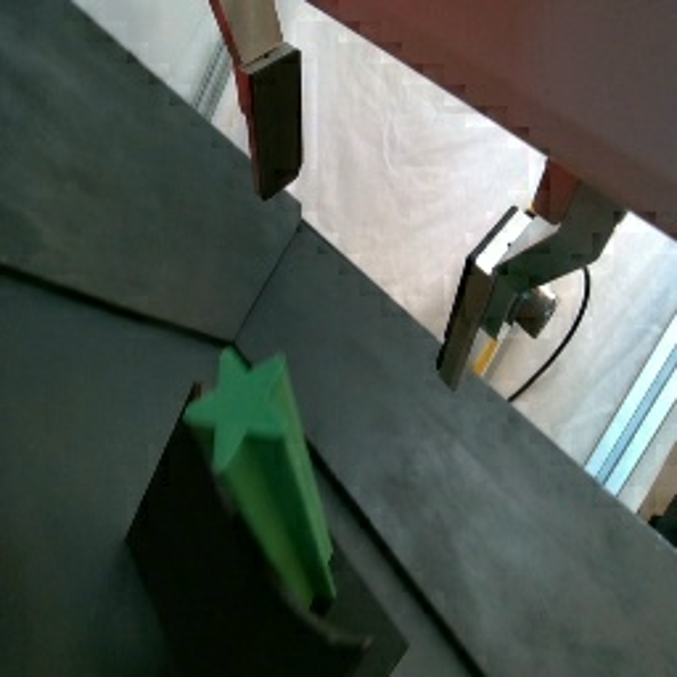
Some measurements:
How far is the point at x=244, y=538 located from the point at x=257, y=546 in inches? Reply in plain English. Roughly 0.4 inches in a straight line.
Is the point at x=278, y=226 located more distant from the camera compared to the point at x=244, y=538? yes
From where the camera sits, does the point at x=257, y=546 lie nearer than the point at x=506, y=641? yes
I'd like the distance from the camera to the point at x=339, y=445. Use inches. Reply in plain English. Estimated at 16.9 inches.
